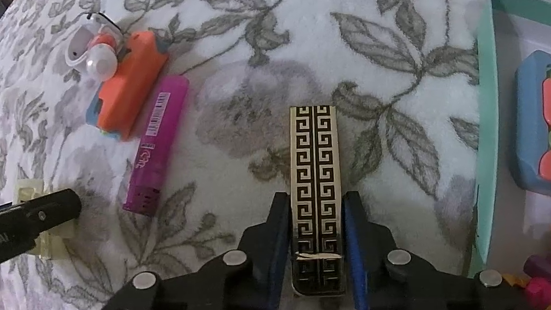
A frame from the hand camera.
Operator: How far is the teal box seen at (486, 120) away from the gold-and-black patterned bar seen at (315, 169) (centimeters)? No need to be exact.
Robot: Estimated: 8 cm.
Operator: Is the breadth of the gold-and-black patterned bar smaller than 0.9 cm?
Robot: nope
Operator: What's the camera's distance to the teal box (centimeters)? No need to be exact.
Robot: 12 cm, roughly.
